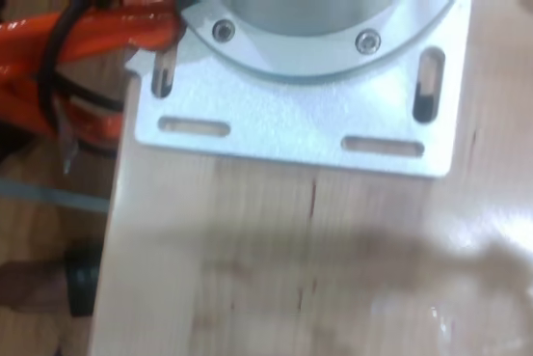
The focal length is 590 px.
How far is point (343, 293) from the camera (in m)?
0.233
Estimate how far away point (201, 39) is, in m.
0.236
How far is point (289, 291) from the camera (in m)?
0.237
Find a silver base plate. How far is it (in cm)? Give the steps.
Position in the image: (222, 110)
Edge pixels: (135, 124), (461, 86)
Span in the image = √((461 - 135)² + (124 - 86)²) = 328 px
Physical span ≈ 13.0 cm
Depth = focal length × physical span / span in the image = 590 × 13.0 / 328 = 23.4 cm
